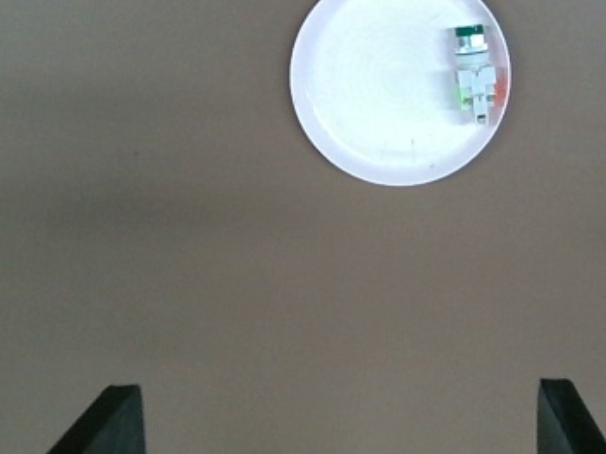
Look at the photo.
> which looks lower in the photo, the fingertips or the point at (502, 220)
the fingertips
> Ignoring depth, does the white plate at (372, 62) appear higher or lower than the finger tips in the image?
higher
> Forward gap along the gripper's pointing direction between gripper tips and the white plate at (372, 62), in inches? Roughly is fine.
about 16 in
